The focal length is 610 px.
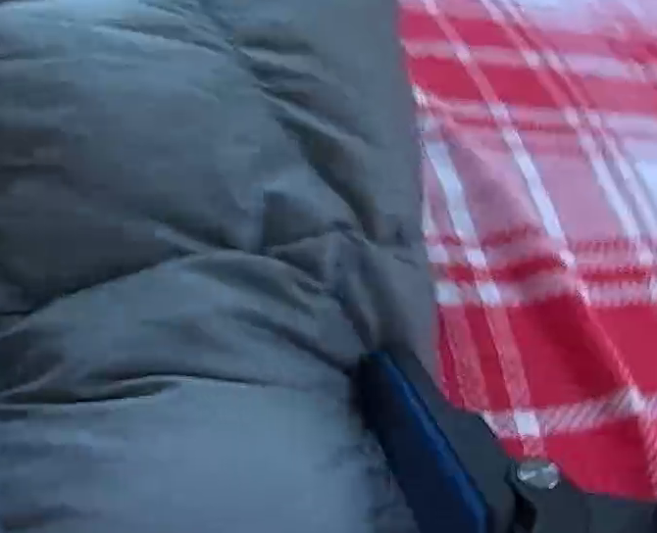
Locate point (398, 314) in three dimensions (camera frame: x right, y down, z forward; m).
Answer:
(0.015, 0.010, 0.128)

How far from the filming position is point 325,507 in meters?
0.099

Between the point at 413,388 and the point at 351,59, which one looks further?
the point at 351,59

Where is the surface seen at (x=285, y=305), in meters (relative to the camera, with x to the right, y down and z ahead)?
(-0.008, 0.008, 0.121)

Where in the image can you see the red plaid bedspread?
(611, 68)

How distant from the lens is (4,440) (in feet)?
0.313

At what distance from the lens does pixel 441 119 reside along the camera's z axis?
0.220 m

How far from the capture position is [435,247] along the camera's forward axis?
0.587ft

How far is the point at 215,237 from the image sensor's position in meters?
0.127

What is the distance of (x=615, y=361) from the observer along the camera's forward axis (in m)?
0.167

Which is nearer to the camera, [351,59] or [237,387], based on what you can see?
[237,387]

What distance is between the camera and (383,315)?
0.419 ft

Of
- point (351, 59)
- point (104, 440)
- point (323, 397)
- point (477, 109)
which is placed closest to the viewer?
point (104, 440)

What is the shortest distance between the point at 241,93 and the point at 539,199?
115mm

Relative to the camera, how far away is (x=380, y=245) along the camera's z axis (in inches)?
5.34

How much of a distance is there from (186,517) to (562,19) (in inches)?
12.55

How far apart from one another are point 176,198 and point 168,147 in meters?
0.013

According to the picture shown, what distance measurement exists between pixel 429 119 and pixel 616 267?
8.8cm
